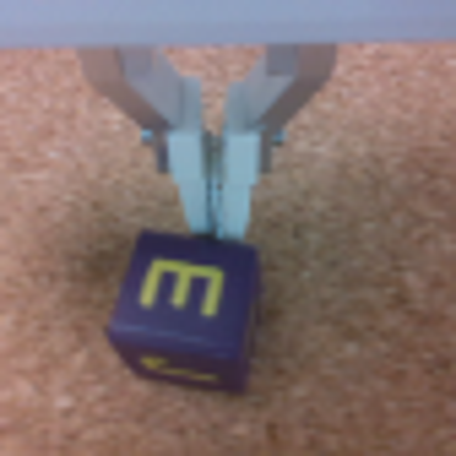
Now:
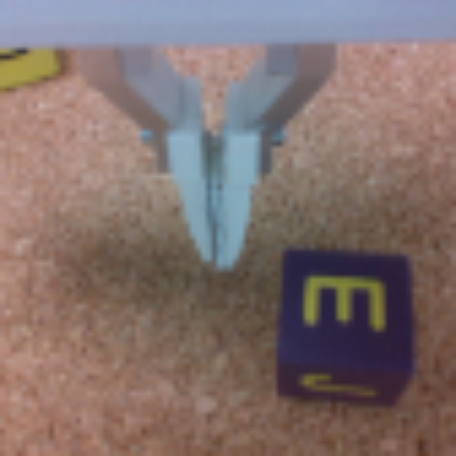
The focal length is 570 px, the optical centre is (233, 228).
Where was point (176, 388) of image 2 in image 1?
[34, 387]
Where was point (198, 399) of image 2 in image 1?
[56, 396]
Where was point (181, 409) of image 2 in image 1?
[39, 408]
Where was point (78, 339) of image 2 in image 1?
out of view
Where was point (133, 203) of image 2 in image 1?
[6, 205]
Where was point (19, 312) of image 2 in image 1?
out of view
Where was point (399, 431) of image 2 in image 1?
[250, 416]
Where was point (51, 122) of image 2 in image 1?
out of view
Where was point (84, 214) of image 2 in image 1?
out of view
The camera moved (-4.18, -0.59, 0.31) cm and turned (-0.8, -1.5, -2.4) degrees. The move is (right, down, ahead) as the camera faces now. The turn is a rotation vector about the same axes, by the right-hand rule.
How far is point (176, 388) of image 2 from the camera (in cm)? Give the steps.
Same point in image 1: (34, 387)
Lens distortion: small
Corrected for the turn = (34, 387) rotated by (0.8, 1.5, 2.4) degrees = (45, 369)
Shift in x = 45 - 176 = -131 px
Pixels from centre = 45 - 233 = -188 px
Depth = (focal length × move right - pixels from centre × move ahead) / shift = (570 × (-4.18) - (-188) × 0.31) / (-131) = (-2382.6 - (-58.28)) / (-131) = -2324.32 / (-131) = 17.7 cm
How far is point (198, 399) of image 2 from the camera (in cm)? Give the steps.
Same point in image 1: (56, 396)
Lens distortion: small
Corrected for the turn = (56, 396) rotated by (0.8, 1.5, 2.4) degrees = (66, 379)
Shift in x = 66 - 198 = -132 px
Pixels from centre = 66 - 233 = -167 px
Depth = (focal length × move right - pixels from centre × move ahead) / shift = (570 × (-4.18) - (-167) × 0.31) / (-132) = (-2382.6 - (-51.77)) / (-132) = -2330.83 / (-132) = 17.7 cm
